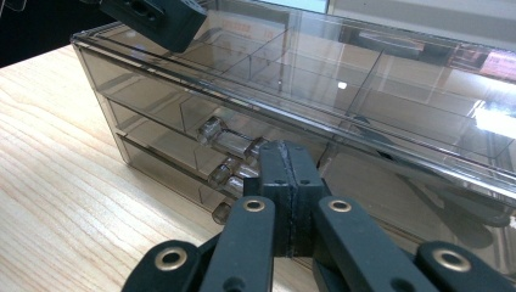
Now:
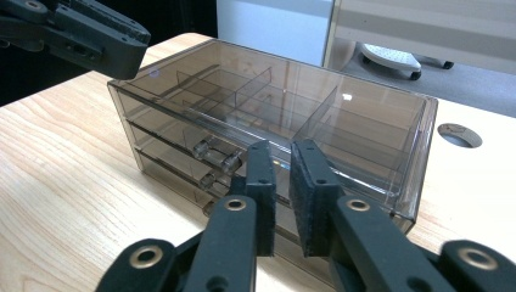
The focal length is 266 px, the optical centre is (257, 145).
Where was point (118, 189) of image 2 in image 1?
[96, 188]
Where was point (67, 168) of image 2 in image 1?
[28, 162]
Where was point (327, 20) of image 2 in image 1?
[325, 2]
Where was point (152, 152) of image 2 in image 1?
[141, 138]
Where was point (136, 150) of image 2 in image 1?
[119, 136]
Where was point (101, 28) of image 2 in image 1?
out of view
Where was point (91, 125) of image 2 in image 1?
[63, 108]
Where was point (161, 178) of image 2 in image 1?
[153, 172]
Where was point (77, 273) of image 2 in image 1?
out of view
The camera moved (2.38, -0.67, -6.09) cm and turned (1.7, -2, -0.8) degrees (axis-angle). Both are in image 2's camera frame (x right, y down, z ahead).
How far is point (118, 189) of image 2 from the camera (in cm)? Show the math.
Match in image 1: (96, 188)
Lens distortion: small
Without the rotation = (96, 188) rotated by (-1.7, 2, 0.8) degrees = (107, 193)
Disparity in x = 107 - 118 = -11 px
Pixels from centre = 107 - 257 = -150 px
Depth = (focal length * move right - pixels from centre * move ahead) / disparity = (266 * 2.38 - (-150) * (-6.09)) / (-11) = (633.08 - 913.5) / (-11) = -280.42 / (-11) = 25.5 cm
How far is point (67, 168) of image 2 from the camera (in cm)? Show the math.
Match in image 1: (28, 162)
Lens distortion: small
Without the rotation = (28, 162) rotated by (-1.7, 2, 0.8) degrees = (43, 166)
Disparity in x = 43 - 67 = -24 px
Pixels from centre = 43 - 257 = -214 px
Depth = (focal length * move right - pixels from centre * move ahead) / disparity = (266 * 2.38 - (-214) * (-6.09)) / (-24) = (633.08 - 1303.26) / (-24) = -670.18 / (-24) = 27.9 cm
